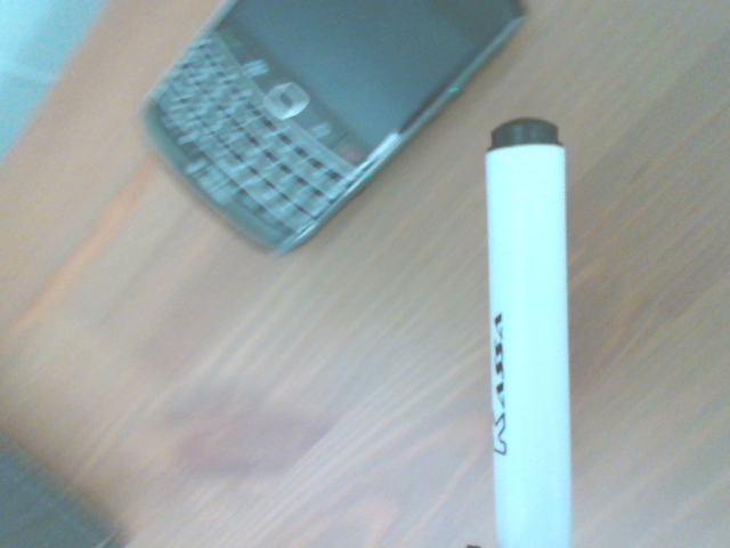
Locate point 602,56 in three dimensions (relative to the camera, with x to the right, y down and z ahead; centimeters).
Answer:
(6.9, -6.2, 20.4)

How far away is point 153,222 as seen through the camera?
0.242 m

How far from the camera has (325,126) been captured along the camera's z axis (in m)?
0.206

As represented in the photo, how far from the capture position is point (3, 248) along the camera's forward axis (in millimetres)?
257

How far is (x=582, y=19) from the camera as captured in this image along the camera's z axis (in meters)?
0.203

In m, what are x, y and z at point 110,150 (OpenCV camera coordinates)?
(-0.089, -0.041, 0.242)

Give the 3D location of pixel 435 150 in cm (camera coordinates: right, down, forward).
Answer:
(2.2, -3.7, 21.8)

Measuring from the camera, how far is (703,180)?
0.663ft

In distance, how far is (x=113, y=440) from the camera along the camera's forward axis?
0.257 m

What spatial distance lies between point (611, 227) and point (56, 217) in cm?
18.9

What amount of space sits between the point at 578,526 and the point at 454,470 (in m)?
0.042

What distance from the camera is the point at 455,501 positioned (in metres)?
0.230

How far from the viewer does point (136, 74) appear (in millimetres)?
236

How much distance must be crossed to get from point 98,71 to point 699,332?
21.2cm

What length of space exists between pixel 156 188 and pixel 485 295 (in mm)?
118

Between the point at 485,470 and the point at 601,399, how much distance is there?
0.044 metres

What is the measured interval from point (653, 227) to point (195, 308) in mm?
151

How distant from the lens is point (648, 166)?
0.204 meters
